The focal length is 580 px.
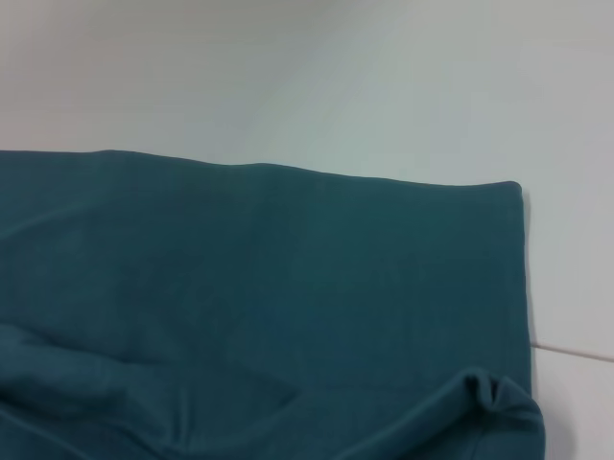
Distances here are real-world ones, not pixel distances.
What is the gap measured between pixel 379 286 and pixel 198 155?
21.9 centimetres

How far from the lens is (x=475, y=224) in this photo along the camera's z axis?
0.413 m

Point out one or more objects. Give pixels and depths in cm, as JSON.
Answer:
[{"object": "table", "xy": [578, 349], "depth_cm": 33.4}]

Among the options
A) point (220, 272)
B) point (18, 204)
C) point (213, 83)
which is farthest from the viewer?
point (213, 83)

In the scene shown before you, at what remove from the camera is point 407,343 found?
34.5 centimetres

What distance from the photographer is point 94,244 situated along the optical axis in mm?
435

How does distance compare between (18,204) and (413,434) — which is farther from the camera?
(18,204)

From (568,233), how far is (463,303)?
0.099m

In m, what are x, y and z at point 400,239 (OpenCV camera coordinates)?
(0.062, 0.005, 0.410)

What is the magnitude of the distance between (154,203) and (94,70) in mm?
264

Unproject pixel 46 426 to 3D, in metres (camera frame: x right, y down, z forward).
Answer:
(-0.149, 0.109, 0.327)

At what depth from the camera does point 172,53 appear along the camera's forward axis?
0.658 metres

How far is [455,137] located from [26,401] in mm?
369

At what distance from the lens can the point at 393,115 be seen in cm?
52.5

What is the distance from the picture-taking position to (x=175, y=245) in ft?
1.400

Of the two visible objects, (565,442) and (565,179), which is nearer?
(565,442)

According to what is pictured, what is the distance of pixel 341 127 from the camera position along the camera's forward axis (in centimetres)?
51.9

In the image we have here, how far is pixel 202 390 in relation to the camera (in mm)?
334
